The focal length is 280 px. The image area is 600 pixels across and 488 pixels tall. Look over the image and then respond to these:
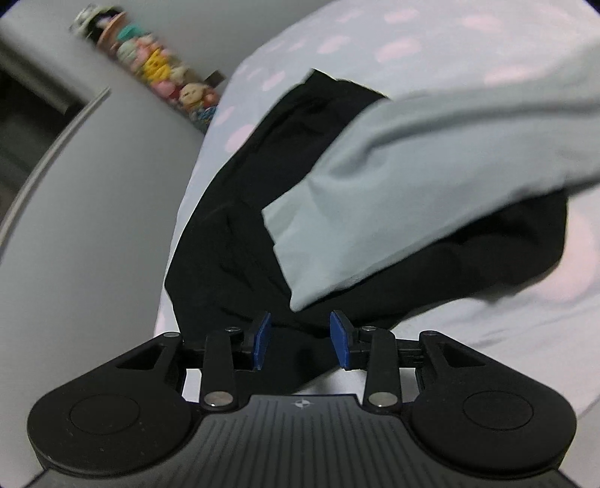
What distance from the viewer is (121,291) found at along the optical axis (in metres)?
0.966

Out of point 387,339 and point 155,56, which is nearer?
point 387,339

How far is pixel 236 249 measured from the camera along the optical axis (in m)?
0.287

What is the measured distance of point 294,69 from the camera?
489 mm

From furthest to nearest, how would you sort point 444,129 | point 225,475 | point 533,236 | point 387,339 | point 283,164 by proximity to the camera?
1. point 283,164
2. point 444,129
3. point 533,236
4. point 387,339
5. point 225,475

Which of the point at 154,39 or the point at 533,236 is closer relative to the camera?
the point at 533,236

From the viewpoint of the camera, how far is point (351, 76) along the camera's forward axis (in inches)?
13.83

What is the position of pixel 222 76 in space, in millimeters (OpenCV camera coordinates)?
(-499, -1057, 1471)

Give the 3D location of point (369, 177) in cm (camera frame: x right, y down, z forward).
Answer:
(4.6, -4.9, 19.0)

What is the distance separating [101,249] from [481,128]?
1.221 m

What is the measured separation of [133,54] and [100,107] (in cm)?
37.6

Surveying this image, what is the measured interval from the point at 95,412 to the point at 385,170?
19.6cm

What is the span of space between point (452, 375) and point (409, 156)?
15.1 centimetres

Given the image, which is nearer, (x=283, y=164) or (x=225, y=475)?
(x=225, y=475)

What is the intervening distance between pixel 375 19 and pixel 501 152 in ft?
1.612

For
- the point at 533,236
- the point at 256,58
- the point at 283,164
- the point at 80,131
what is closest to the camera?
the point at 533,236

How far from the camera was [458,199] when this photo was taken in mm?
149

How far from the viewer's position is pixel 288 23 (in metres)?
1.209

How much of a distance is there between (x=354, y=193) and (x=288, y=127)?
5.43 inches

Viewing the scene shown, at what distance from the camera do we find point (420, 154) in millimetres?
172

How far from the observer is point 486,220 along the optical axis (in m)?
0.145

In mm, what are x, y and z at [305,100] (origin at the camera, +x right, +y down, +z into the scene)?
(2, -174, 303)

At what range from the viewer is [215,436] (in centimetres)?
4.7
